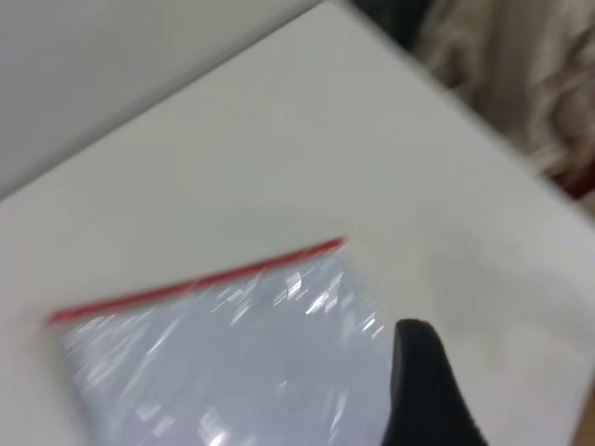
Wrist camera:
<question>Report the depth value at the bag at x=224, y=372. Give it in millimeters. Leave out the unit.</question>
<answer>525</answer>
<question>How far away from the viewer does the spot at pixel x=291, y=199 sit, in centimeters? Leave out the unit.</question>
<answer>64.7</answer>
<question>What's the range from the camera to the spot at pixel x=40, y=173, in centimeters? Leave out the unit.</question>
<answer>56.7</answer>
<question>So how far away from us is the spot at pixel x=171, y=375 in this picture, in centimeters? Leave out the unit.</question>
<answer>50.2</answer>
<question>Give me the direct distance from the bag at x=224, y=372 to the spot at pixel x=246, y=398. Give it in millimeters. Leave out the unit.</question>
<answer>32</answer>
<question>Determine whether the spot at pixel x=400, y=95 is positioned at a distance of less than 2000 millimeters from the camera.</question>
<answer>yep</answer>
